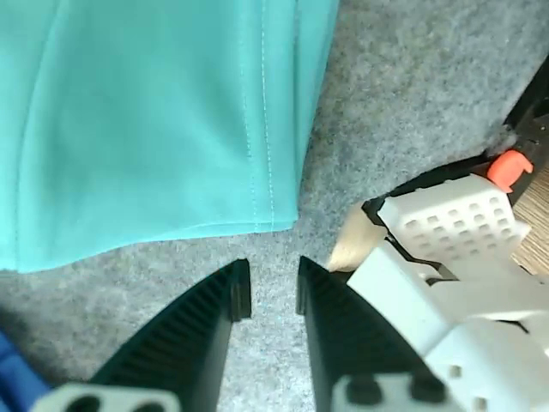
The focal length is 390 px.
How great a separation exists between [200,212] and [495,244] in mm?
143

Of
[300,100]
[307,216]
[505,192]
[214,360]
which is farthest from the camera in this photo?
[505,192]

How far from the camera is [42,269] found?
0.141 m

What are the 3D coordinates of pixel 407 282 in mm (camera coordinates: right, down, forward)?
(55, 31, 158)

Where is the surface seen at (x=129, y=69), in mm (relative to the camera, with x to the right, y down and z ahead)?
(-45, -43, 122)

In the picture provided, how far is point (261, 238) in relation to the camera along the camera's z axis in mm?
174

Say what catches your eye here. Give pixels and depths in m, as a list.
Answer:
- teal hem (257,172): 0.153 m

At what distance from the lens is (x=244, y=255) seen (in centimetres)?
17.7

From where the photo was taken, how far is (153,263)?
16.4 centimetres

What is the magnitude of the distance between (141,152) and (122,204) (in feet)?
0.069

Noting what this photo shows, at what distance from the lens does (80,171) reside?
0.433 ft

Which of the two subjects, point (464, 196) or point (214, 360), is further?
point (464, 196)

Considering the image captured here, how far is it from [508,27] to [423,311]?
0.117 meters

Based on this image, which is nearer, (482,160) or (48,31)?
(48,31)

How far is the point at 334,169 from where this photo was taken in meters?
0.165

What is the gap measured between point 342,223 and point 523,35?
107mm

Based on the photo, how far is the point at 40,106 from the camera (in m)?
0.119

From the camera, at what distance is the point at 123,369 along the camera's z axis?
0.082 meters
